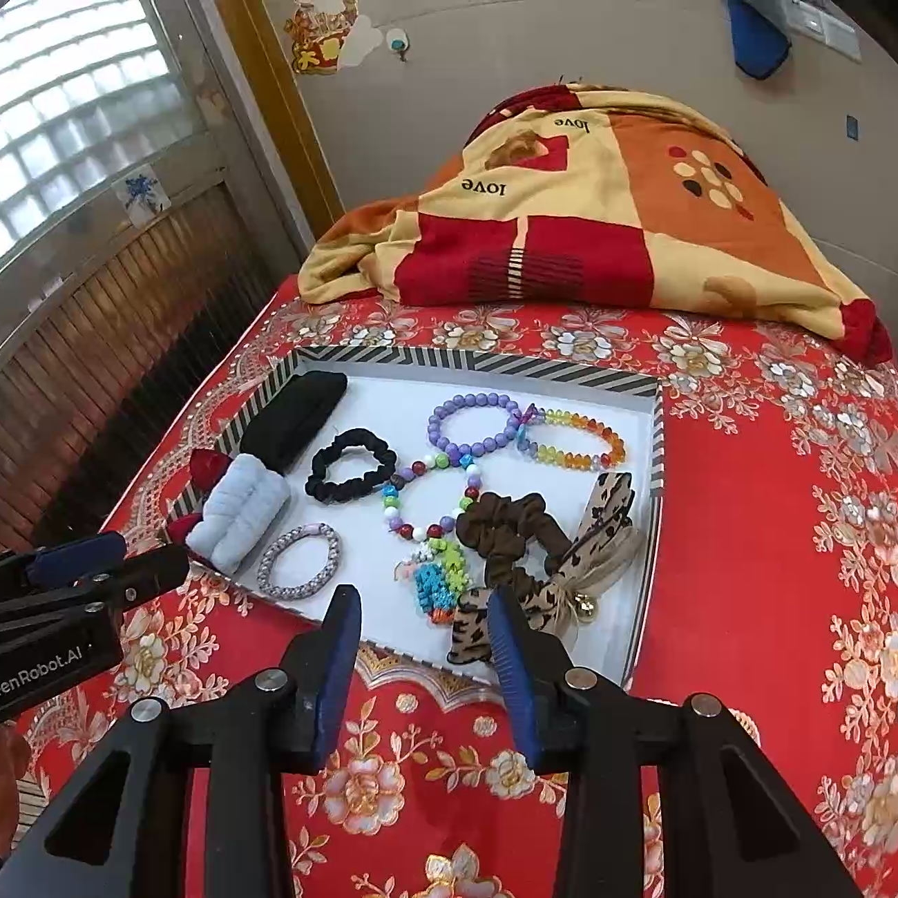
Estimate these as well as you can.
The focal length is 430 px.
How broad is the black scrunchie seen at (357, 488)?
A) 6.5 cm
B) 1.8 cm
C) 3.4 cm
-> A
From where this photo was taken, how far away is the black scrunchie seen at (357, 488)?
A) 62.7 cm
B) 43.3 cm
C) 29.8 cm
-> C
